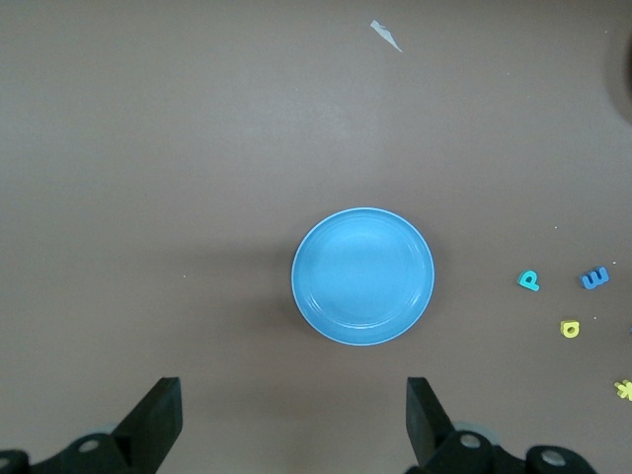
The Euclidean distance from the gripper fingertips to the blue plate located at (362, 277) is 15.2 in.
